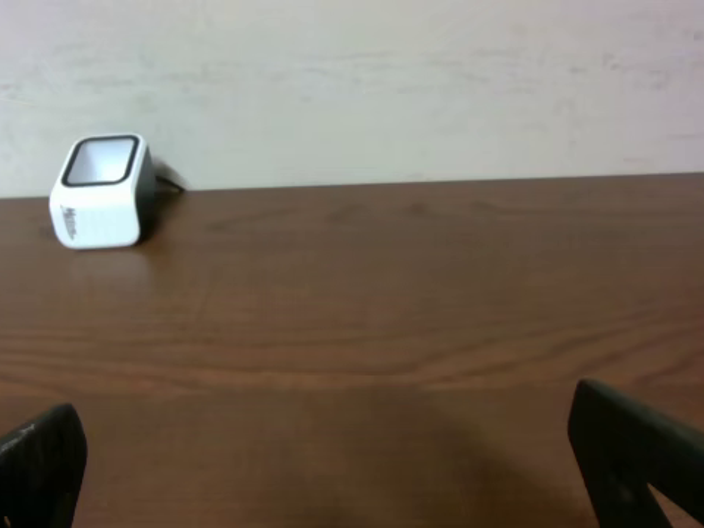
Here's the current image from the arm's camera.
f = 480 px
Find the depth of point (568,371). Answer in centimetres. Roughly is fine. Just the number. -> 33
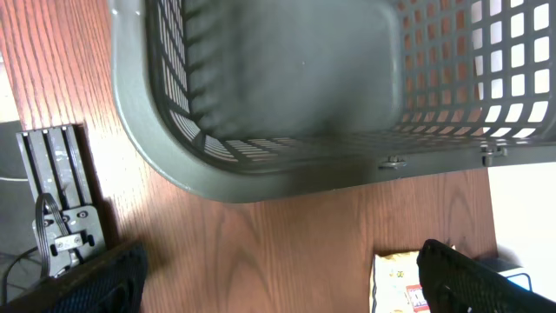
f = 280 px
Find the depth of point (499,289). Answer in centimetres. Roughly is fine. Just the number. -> 6
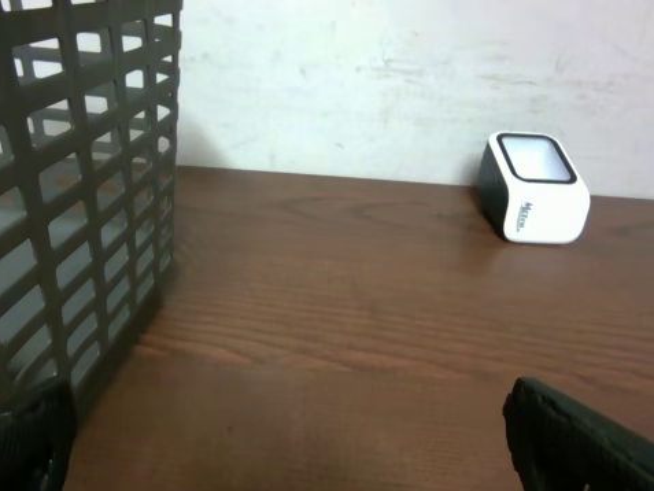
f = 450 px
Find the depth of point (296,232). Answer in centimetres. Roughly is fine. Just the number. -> 48
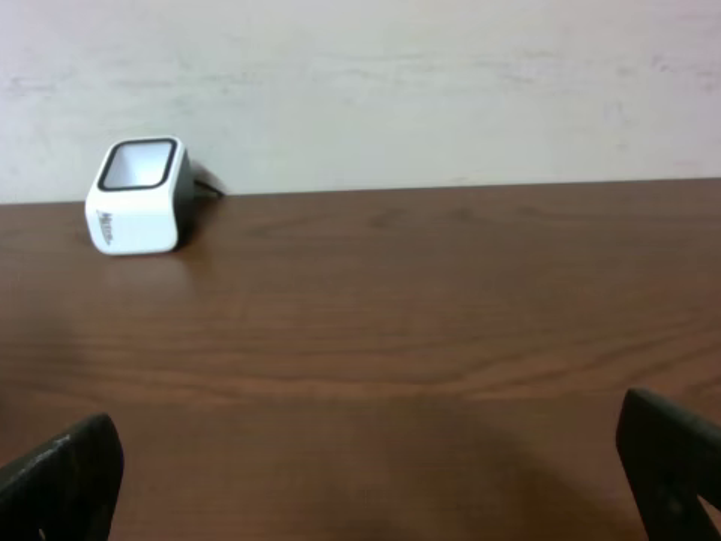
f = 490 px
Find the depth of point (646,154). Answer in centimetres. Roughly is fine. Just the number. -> 58
